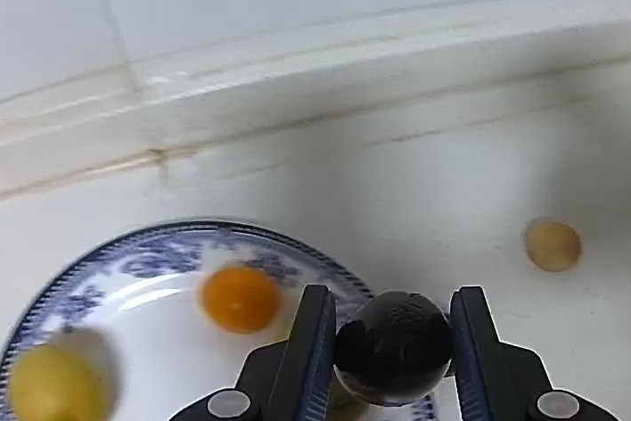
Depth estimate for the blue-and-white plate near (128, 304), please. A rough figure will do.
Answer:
Close to 25 cm.
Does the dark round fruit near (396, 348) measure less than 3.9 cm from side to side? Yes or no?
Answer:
Yes.
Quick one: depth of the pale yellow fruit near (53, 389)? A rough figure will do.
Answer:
It's about 19 cm away.
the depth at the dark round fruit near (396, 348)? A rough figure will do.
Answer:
I'd say 11 cm.
